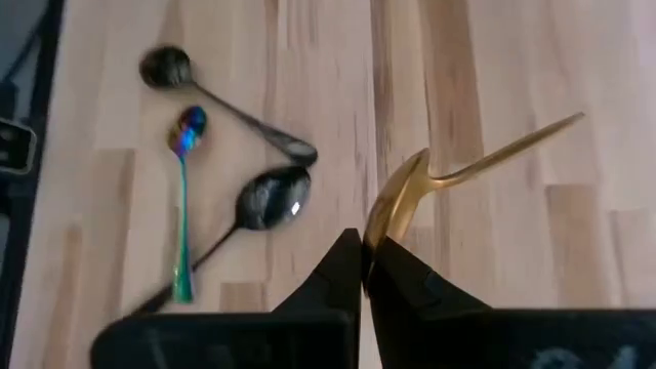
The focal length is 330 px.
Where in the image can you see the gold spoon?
(411,200)

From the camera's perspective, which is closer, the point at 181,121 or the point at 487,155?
the point at 487,155

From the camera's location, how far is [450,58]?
0.293m

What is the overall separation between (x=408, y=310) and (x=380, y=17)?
306 mm

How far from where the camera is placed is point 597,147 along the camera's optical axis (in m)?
0.265

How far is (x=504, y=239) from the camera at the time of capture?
0.851 ft

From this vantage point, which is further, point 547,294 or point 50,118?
point 50,118

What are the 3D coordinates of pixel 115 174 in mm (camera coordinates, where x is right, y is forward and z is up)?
(-202, 303, 8)

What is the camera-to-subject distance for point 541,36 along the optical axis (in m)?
0.288

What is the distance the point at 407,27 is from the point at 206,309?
302 millimetres

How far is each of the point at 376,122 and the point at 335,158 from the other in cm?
4.7

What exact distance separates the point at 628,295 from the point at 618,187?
0.268ft

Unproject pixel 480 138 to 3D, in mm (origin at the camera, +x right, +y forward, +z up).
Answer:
(122, 276, 38)

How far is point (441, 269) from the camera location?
26.0cm

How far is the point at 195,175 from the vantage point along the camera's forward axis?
0.969 feet

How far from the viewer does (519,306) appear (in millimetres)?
249

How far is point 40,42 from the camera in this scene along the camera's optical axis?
34.1 cm

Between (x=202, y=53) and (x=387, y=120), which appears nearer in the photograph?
(x=387, y=120)
